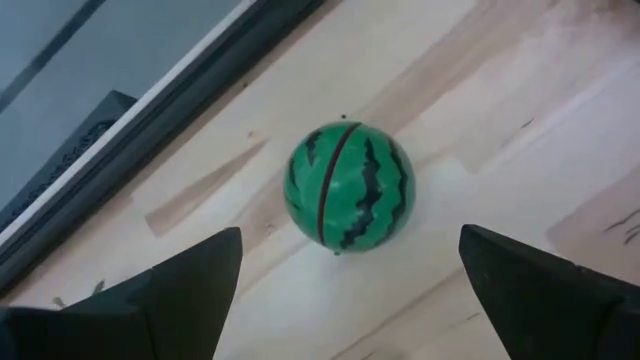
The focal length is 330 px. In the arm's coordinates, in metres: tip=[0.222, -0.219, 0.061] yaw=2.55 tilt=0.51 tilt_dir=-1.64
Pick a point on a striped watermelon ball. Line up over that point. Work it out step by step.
Striped watermelon ball: pixel (349, 187)
Going straight down, the gripper lands at: (362, 231)
Gap right in the image ~ -0.004 m
Gap up in the image ~ 0.018 m
Image right, in the arm's axes = (cos(yaw), sin(yaw)) = (cos(2.55), sin(2.55)) = (-0.830, 0.558)
Image up, in the arm's axes = (-sin(yaw), cos(yaw)) = (-0.558, -0.830)
Move = gap right * image right + gap up * image up = -0.004 * (-0.830, 0.558) + 0.018 * (-0.558, -0.830) = (-0.007, -0.017) m
New position = tip + move = (0.222, -0.219) + (-0.007, -0.017) = (0.215, -0.236) m
Length of the move = sqrt((-0.007)**2 + (-0.017)**2) = 0.018 m
Lined up before the move (within 0.02 m)? 0.018 < 0.02, so yes
